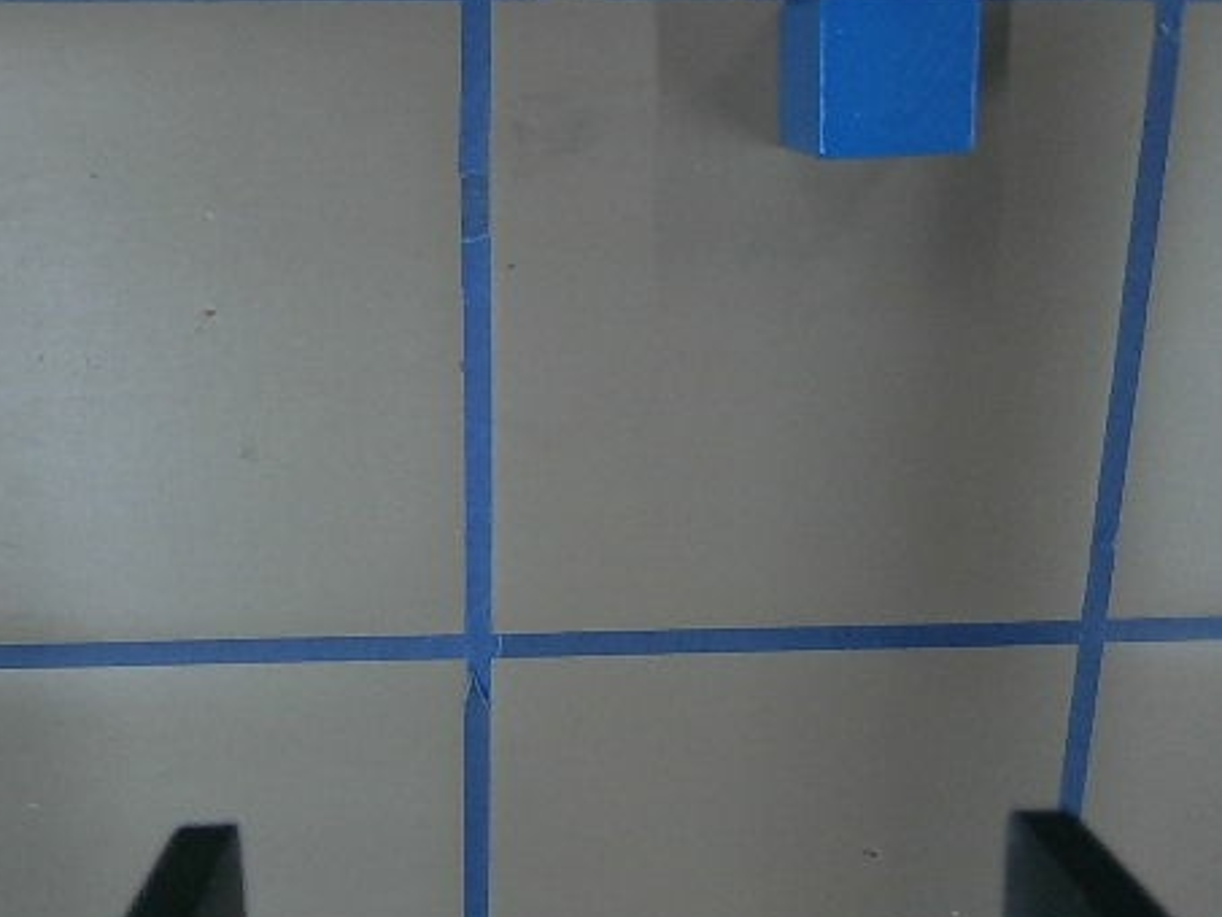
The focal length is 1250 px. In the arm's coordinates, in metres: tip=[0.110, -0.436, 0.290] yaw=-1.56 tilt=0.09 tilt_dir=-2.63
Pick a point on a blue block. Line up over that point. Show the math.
Blue block: at (880, 63)
Going straight down, the gripper lands at: (521, 398)
Offset right in the picture ≈ 0.110 m
Offset up in the picture ≈ 0.111 m
Picture right, in the arm's axes = (cos(yaw), sin(yaw)) = (cos(-1.56), sin(-1.56)) = (0.011, -1.000)
Picture up, in the arm's axes = (-sin(yaw), cos(yaw)) = (1.000, 0.011)
Move = offset right × picture right + offset up × picture up = 0.110 × (0.011, -1.000) + 0.111 × (1.000, 0.011) = (0.112, -0.109) m
Goal = tip + move = (0.110, -0.436) + (0.112, -0.109) = (0.222, -0.545) m
Distance to move = √(0.112² + (-0.109)²) = 0.156 m
Lined up before moving (within 0.02 m)? 0.156 ≥ 0.02, so no
